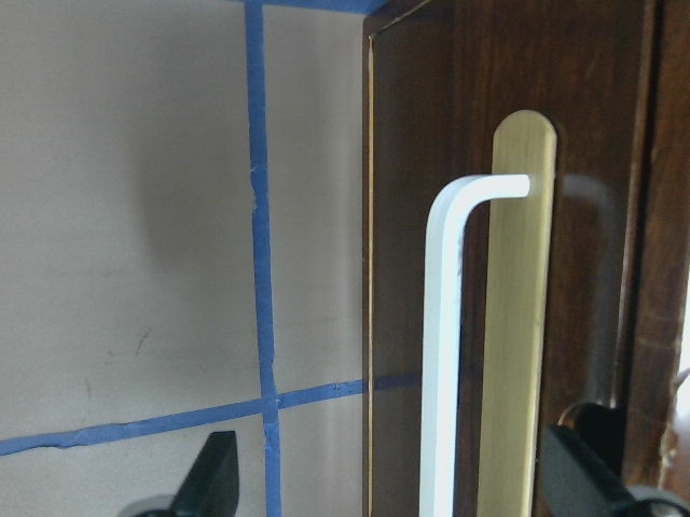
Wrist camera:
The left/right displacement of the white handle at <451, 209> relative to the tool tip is 20 mm right.
